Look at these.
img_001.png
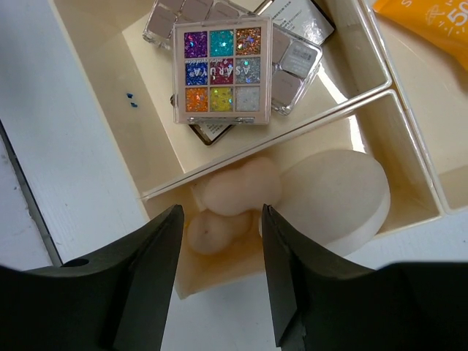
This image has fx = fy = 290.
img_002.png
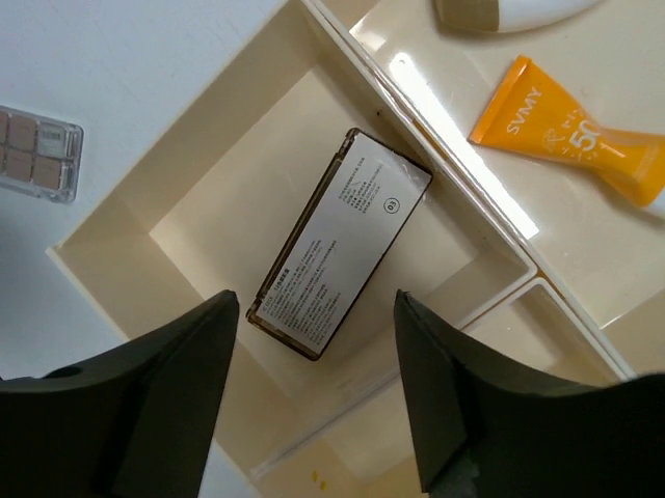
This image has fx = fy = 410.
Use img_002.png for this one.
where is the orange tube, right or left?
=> right
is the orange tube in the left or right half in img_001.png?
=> right
